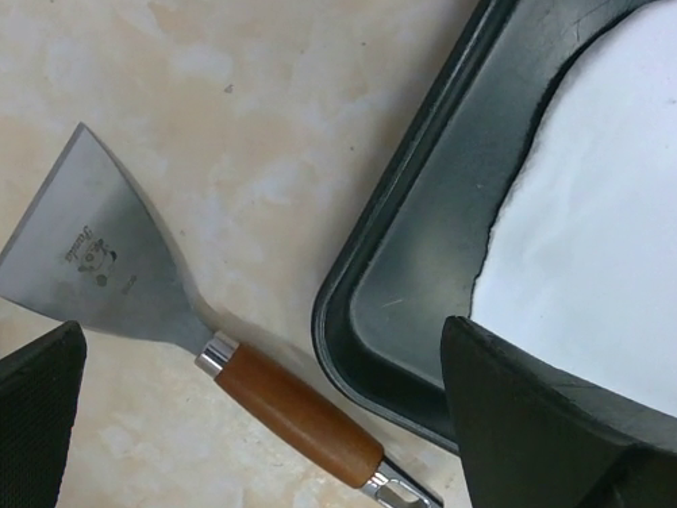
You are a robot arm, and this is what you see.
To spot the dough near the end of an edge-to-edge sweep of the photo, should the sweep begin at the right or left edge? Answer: left
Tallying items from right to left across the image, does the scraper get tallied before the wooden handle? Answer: no
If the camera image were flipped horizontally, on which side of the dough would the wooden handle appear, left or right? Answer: right
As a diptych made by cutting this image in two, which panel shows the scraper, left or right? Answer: left
